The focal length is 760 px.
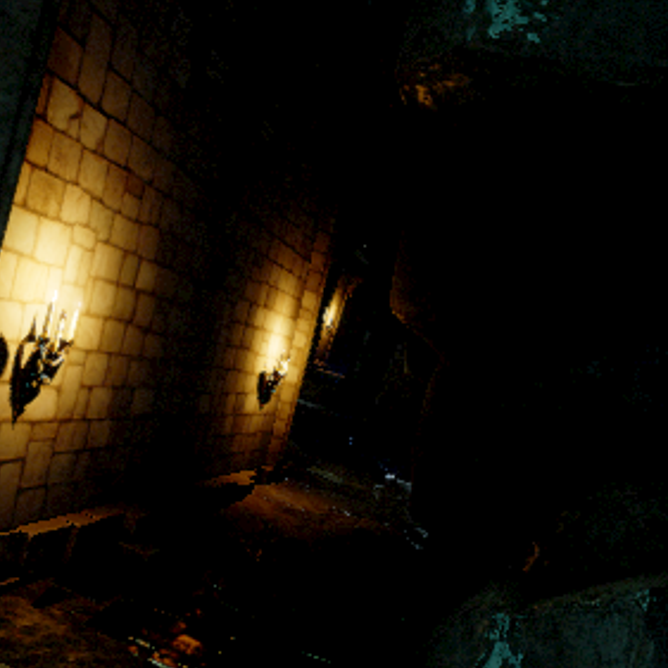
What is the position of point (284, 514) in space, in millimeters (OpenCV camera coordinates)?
(-804, 2988, 11980)

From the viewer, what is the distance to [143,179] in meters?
7.71

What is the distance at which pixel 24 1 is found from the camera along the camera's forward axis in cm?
504

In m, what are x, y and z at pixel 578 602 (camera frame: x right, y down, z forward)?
(1.77, 1.96, 5.19)

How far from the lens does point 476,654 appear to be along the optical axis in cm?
560

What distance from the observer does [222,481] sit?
11.2 meters

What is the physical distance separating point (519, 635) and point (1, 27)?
5.36 meters

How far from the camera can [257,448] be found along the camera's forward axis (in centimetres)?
1306

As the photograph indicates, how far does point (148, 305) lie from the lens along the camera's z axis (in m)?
8.27

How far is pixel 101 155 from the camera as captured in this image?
22.8ft

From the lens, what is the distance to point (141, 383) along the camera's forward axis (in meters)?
8.45

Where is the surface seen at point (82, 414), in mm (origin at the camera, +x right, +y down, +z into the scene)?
(-2435, 845, 7417)

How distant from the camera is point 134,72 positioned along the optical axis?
7.22m

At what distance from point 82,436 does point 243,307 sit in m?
3.91
